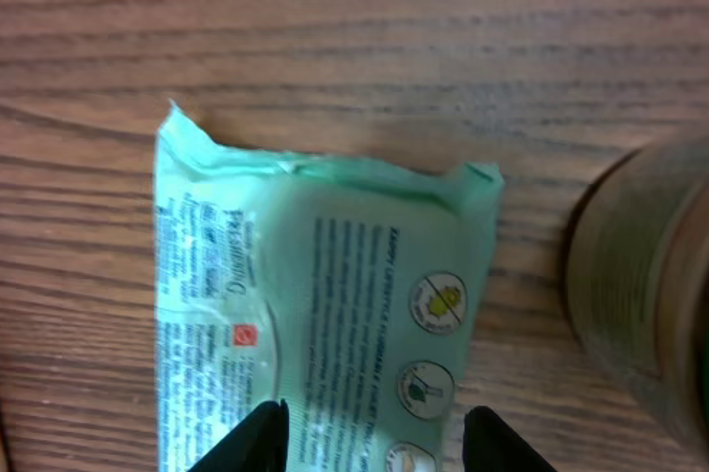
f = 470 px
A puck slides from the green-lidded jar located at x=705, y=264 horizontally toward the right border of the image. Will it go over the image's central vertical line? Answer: no
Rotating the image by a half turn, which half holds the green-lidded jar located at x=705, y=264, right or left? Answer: left
